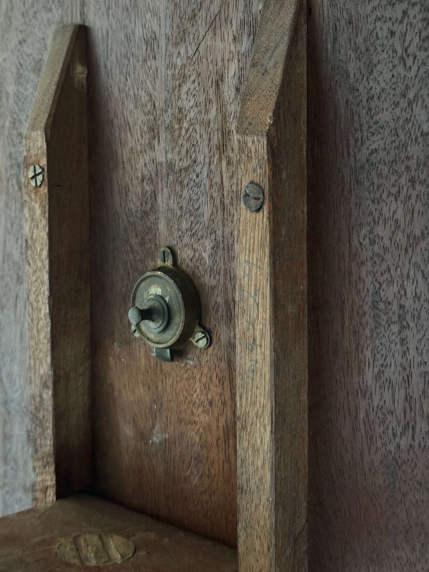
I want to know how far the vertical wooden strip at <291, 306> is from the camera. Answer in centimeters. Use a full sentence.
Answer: The distance between the lens and the vertical wooden strip at <291, 306> is 29.0 cm.
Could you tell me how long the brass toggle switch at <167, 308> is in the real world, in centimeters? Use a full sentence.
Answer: From one end to the other, the brass toggle switch at <167, 308> is roughly 3.9 cm.
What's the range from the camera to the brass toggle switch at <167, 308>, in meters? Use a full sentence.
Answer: In this image, the depth of the brass toggle switch at <167, 308> is roughly 0.330 m.
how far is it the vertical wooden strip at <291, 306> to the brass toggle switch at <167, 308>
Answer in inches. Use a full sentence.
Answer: The estimated distance from the brass toggle switch at <167, 308> to the vertical wooden strip at <291, 306> is 2.2 in.
